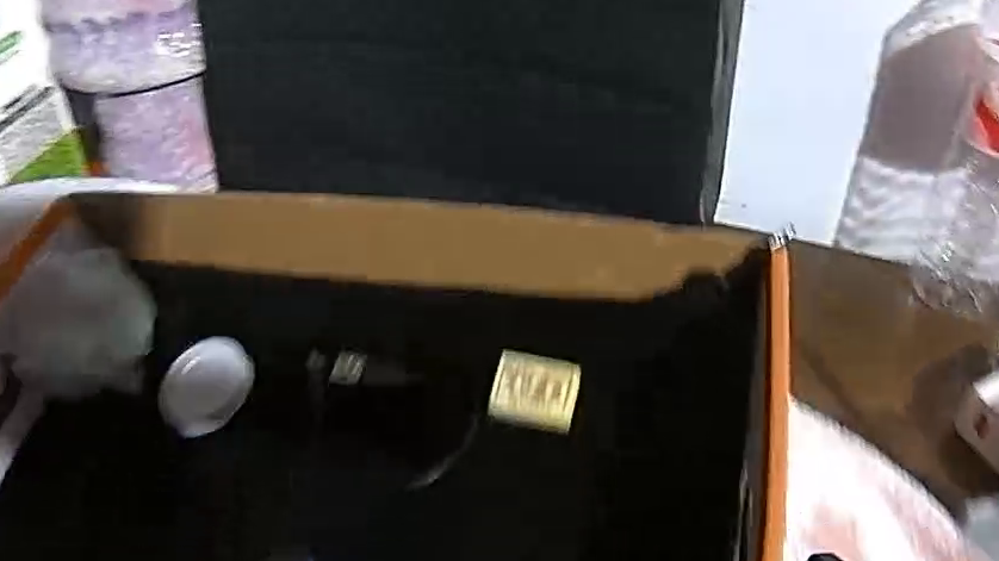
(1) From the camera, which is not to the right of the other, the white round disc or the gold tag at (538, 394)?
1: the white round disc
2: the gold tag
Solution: 1
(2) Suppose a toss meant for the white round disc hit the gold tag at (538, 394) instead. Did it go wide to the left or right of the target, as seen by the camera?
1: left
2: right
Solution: 2
